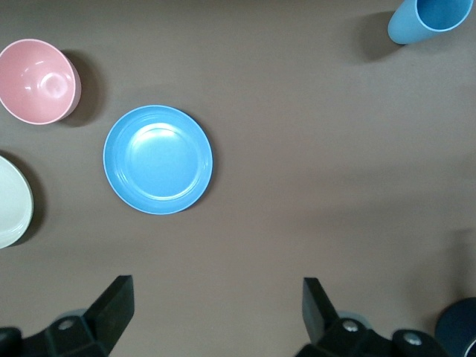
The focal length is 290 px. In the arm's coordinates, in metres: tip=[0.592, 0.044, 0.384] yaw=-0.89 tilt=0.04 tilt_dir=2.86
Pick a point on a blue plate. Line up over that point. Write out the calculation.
Blue plate: pixel (158, 159)
Spot straight below the gripper: (238, 183)
Error right in the picture ≈ -0.150 m
Error up in the picture ≈ 0.047 m
Picture right, in the arm's axes = (cos(yaw), sin(yaw)) = (cos(-0.89), sin(-0.89)) = (0.629, -0.777)
Picture up, in the arm's axes = (-sin(yaw), cos(yaw)) = (0.777, 0.629)
Move = error right × picture right + error up × picture up = -0.150 × (0.629, -0.777) + 0.047 × (0.777, 0.629) = (-0.058, 0.146) m
New position = tip + move = (0.592, 0.044) + (-0.058, 0.146) = (0.534, 0.190) m
Distance to move = √((-0.058)² + 0.146²) = 0.157 m
Already lined up (within 0.02 m)? 0.157 ≥ 0.02, so no
